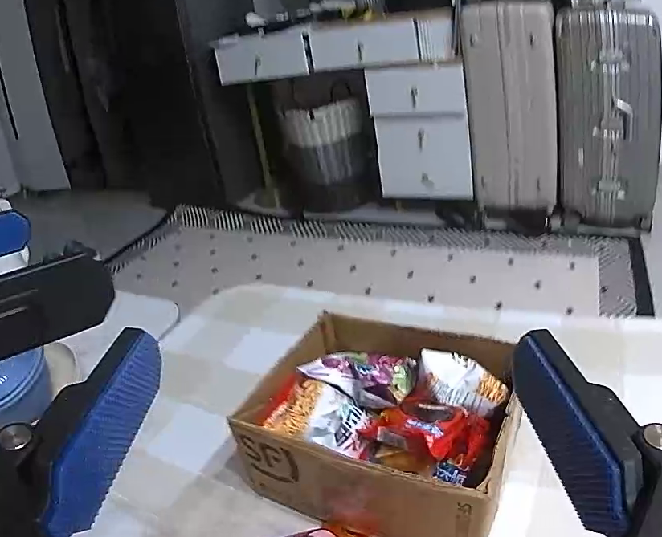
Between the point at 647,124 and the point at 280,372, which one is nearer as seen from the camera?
the point at 280,372

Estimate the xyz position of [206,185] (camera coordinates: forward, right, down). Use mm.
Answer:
(2092, -549, -358)

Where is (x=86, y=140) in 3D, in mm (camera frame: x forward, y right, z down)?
(2438, -1369, -675)

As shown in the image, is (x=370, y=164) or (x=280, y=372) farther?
(x=370, y=164)

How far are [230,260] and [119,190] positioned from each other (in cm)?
124.6

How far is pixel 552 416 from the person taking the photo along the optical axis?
0.307 ft

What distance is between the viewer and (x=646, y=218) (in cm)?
135.1

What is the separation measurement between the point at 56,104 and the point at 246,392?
8.563ft

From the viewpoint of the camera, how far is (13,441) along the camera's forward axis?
2.94 inches

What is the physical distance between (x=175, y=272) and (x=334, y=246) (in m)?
0.592

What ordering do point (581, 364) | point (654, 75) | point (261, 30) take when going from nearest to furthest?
1. point (581, 364)
2. point (654, 75)
3. point (261, 30)

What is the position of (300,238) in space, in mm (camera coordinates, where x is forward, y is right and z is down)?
(1795, -112, -107)

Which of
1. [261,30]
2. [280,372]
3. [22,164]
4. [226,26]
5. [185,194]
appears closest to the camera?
[280,372]

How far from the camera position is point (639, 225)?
137.0 cm

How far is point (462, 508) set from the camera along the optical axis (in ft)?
0.848

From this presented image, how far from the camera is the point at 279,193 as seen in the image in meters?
2.113

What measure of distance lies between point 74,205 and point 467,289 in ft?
7.492

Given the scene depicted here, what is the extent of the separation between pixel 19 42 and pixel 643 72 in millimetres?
3069

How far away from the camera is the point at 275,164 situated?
2100 mm

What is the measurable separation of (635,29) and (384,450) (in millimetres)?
1367

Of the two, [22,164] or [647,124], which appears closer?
[647,124]

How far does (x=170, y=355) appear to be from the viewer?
0.579 m

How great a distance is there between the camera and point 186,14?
169.9 centimetres
